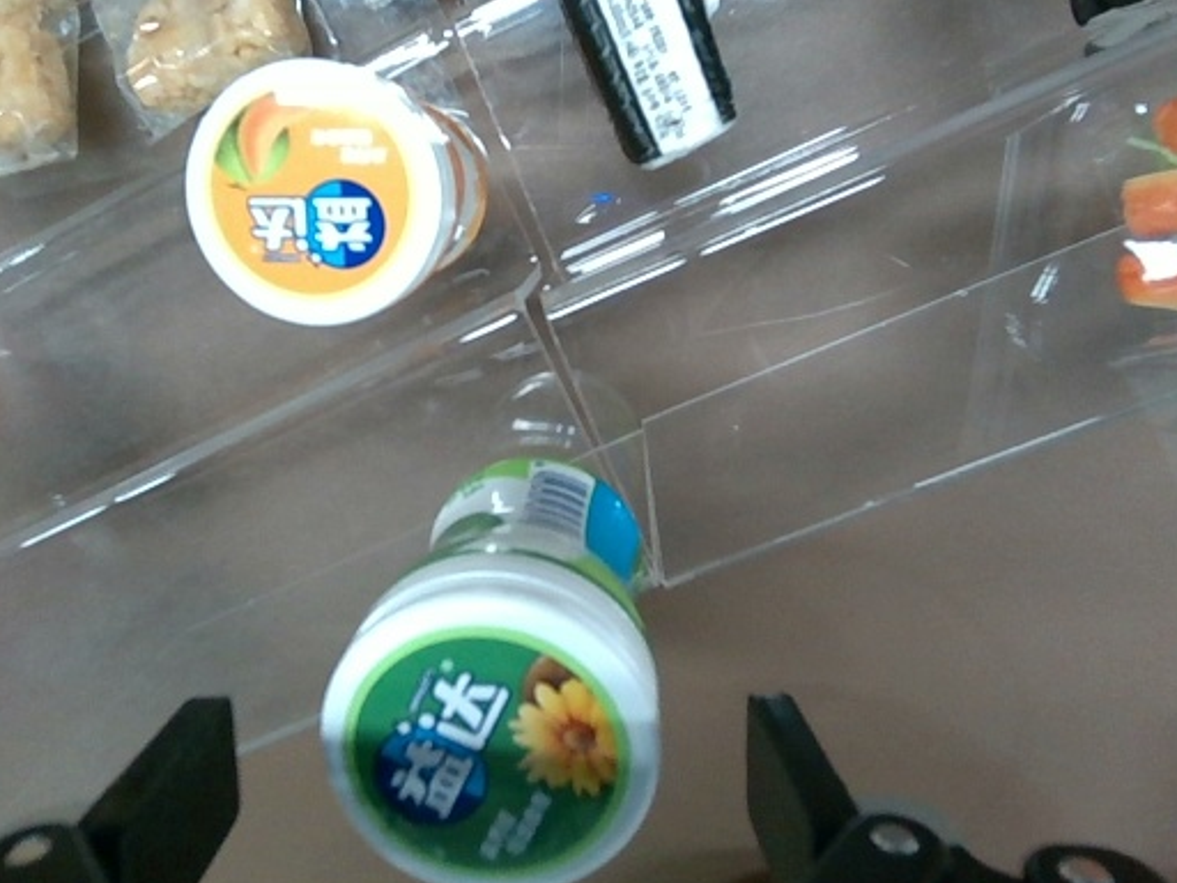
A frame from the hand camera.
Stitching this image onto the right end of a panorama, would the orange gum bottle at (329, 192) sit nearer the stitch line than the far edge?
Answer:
Yes.
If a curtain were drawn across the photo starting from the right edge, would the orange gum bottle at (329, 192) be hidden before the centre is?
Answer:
No.
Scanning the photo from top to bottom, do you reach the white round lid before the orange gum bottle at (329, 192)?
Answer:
No.
